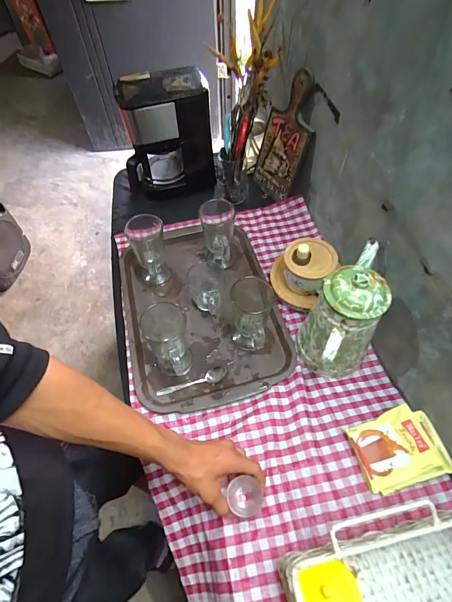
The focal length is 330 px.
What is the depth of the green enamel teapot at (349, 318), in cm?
56.6
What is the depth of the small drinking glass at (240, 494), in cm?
46.8
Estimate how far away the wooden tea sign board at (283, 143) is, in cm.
80.0
